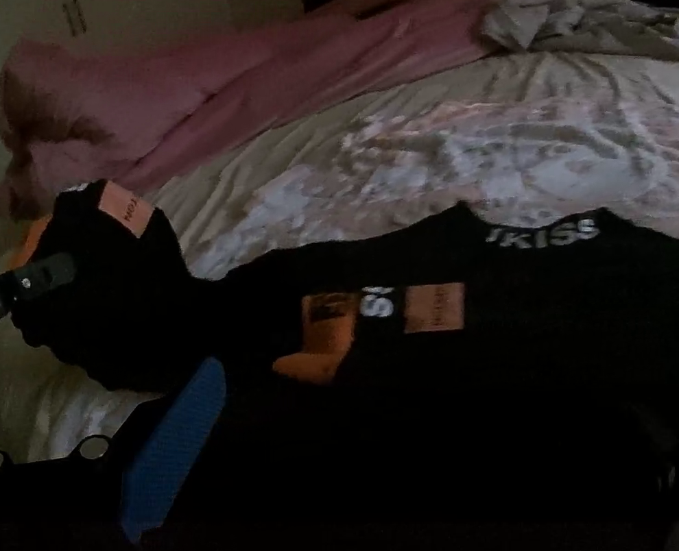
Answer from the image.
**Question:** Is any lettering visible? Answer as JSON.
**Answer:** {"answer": "yes"}

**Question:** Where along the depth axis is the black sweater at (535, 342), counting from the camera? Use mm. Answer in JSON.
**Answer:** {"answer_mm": 243}

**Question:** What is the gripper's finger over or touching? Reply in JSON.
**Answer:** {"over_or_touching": "black garment"}

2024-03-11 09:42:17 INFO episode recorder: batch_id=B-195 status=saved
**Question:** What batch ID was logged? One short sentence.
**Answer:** The logged batch ID is B-195.

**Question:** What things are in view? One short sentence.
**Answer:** A black garment with orange patches, a patterned bed sheet, a pink cloth, a grey cloth and part of a gripper are in view.

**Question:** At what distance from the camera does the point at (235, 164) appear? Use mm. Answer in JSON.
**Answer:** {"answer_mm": 741}

